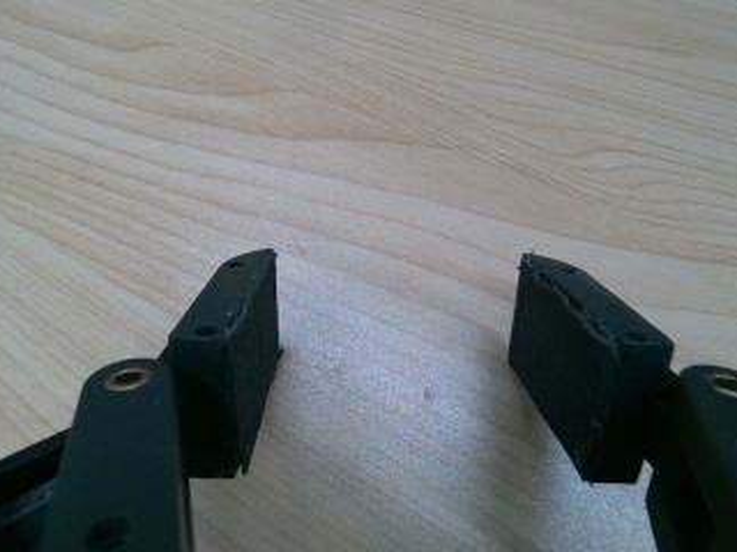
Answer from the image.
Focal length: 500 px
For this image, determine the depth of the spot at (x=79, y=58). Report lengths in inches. Approximately 7 inches
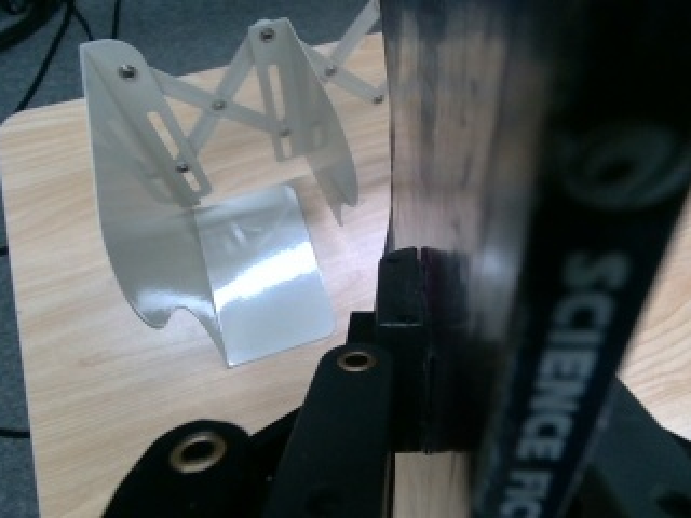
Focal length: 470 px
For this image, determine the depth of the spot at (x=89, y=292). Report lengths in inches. Approximately 15 inches
